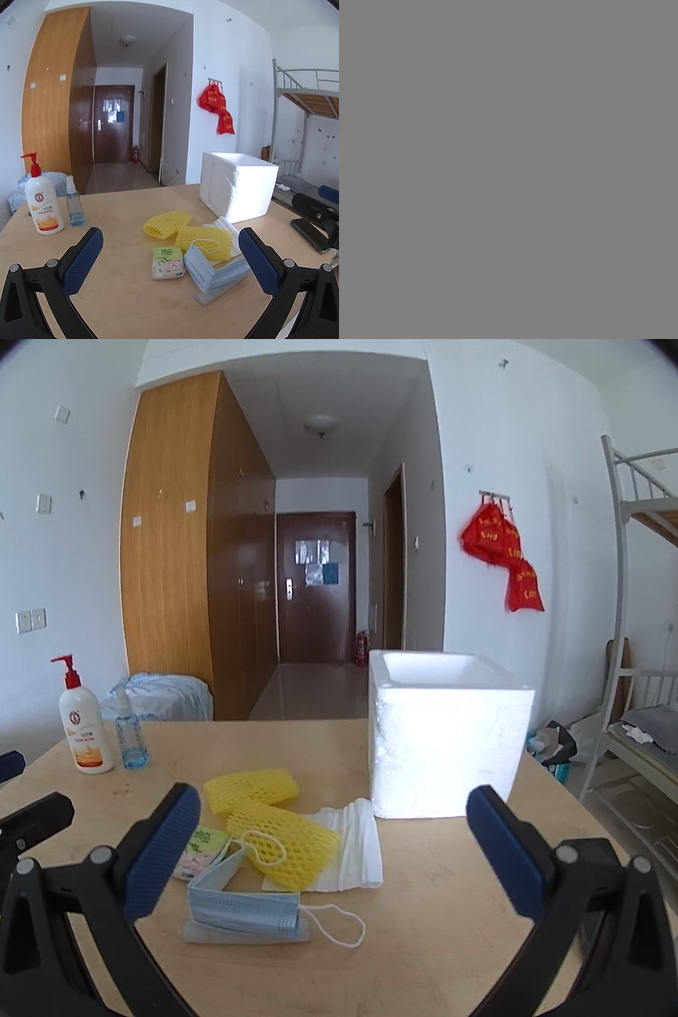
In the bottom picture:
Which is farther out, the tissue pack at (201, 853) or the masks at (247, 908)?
The tissue pack
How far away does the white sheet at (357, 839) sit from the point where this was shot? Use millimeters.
About 289 millimetres
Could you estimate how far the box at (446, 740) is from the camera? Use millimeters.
About 305 millimetres
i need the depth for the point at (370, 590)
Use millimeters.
About 3856 millimetres
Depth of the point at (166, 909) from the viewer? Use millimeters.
About 197 millimetres
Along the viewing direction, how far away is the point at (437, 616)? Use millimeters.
About 1684 millimetres
